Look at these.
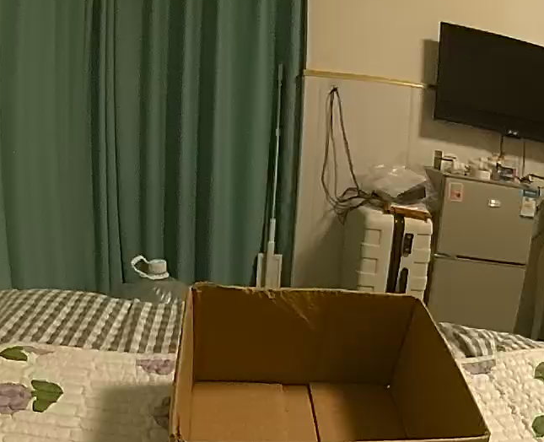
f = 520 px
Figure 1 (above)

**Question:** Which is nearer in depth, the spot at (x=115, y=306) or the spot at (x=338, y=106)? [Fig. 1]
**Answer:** the spot at (x=115, y=306)

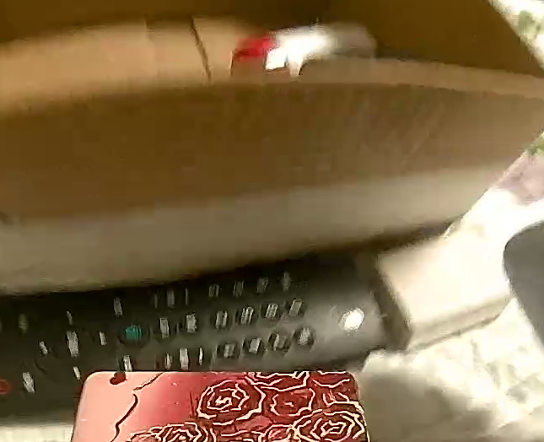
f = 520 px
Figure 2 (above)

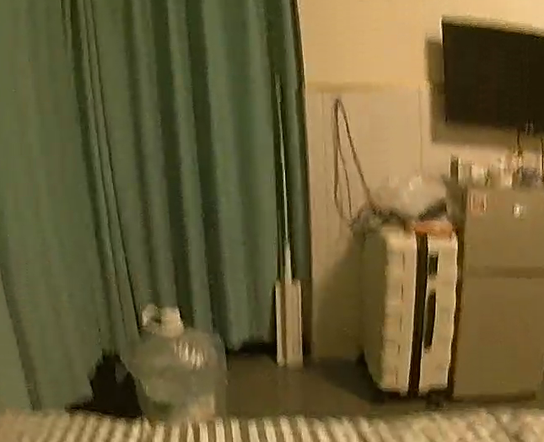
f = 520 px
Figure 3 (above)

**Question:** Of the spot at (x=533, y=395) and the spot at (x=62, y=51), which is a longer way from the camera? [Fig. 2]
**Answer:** the spot at (x=62, y=51)

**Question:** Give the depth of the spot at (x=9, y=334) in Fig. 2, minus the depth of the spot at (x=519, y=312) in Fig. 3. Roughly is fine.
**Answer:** -1.6 meters

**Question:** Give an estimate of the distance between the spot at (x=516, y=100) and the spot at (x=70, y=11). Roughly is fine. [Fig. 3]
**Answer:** 1.9 meters

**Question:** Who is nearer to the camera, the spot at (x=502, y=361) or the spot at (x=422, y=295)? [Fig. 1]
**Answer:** the spot at (x=502, y=361)

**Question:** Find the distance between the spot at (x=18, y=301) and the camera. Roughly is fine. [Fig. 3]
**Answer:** 1.5 meters

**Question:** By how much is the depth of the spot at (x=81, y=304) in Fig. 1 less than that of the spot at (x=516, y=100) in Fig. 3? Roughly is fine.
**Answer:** 1.3 meters

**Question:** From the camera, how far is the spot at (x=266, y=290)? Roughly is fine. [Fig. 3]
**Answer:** 2.3 meters

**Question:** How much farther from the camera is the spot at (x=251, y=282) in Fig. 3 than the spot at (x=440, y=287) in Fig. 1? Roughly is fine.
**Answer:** 0.4 meters

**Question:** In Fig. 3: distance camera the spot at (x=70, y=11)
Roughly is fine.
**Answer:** 2.0 meters

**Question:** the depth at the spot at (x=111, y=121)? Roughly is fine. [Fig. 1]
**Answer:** 2.3 meters

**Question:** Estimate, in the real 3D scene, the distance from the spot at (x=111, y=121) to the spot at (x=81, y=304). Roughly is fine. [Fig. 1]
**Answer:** 1.8 meters

